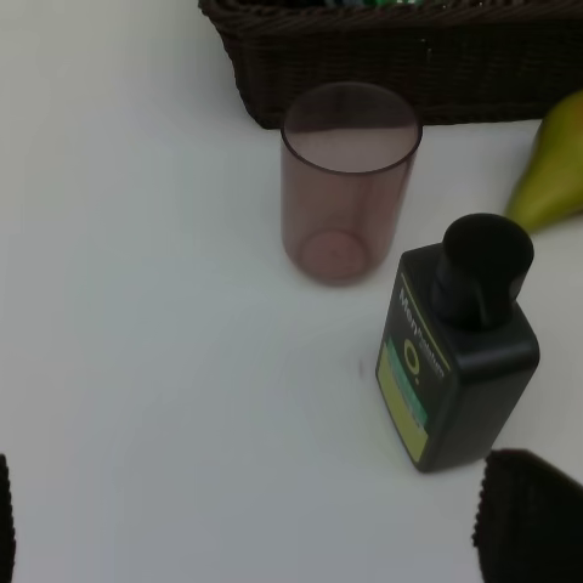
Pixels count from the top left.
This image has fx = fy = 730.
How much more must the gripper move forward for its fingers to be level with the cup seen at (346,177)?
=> Approx. 22.6 cm.
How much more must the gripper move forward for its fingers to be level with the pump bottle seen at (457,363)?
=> Approx. 13.5 cm.
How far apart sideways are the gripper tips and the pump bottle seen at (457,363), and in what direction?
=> Right 8.1 cm.
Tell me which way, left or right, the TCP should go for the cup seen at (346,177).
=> Right.
